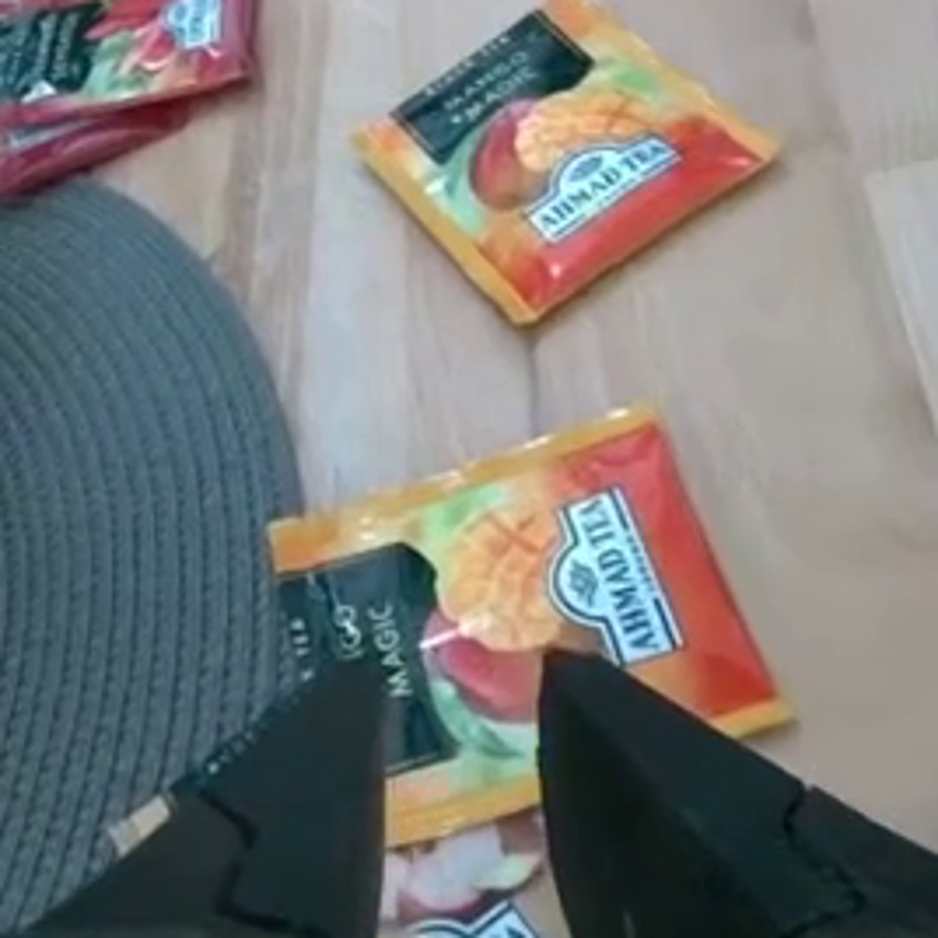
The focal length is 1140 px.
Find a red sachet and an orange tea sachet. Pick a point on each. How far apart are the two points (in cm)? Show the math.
Red sachet: at (138, 36), depth: about 31.8 cm
Orange tea sachet: at (565, 145), depth: about 24.3 cm
Difference across the image: about 11.8 cm
Depth difference = 31.8 - 24.3 = 7.5 cm
Straight-line distance = sqrt(difference across the image^2 + depth difference^2) = sqrt(11.8^2 + 7.5^2) = 14.0 cm
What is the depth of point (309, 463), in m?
0.231
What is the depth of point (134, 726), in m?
0.213
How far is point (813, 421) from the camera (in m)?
0.195
